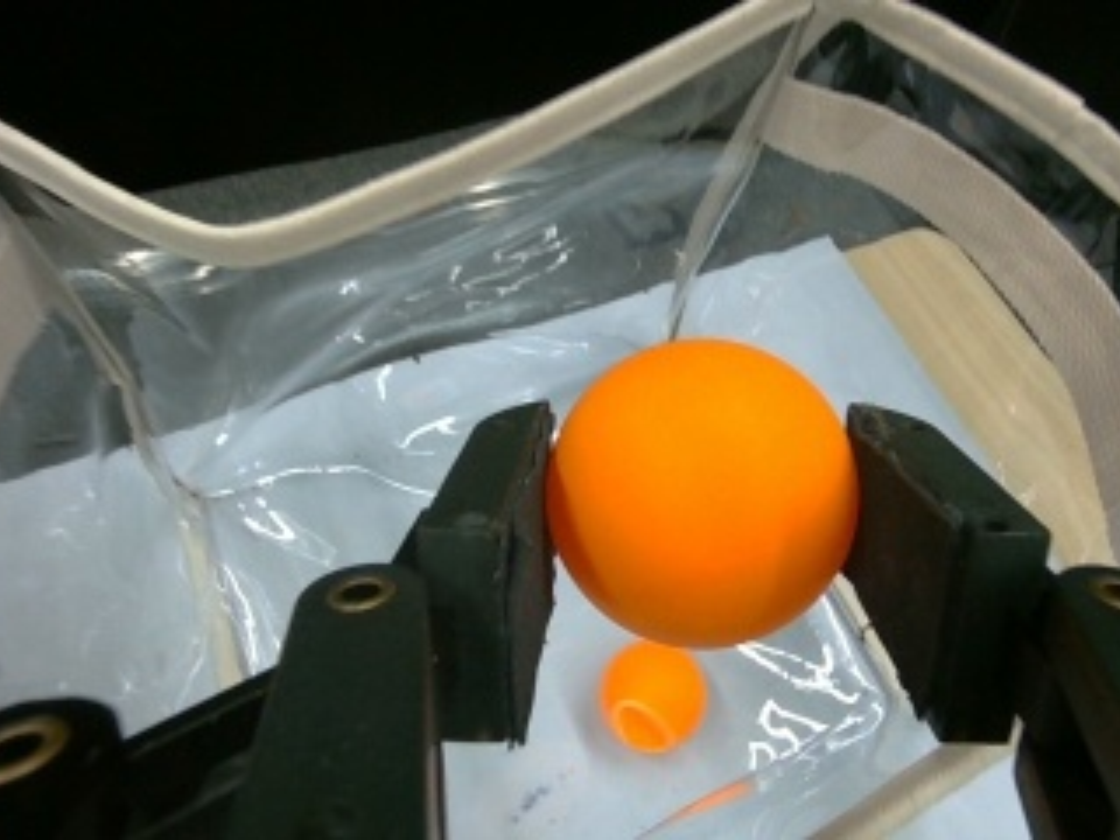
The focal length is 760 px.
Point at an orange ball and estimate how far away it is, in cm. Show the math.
Location: (656, 694)
Edge pixels: (603, 696), (705, 696)
Size in pixels = 705 − 603 = 102 px
Actual size ≈ 3.8 cm
Distance from the camera = focal length × actual size ÷ size in pixels = 760 × 3.8 ÷ 102 = 28.3 cm
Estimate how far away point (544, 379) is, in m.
0.364
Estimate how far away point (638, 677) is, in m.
0.277
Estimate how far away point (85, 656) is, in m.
0.285
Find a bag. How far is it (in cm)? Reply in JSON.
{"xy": [197, 393], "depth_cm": 30.3}
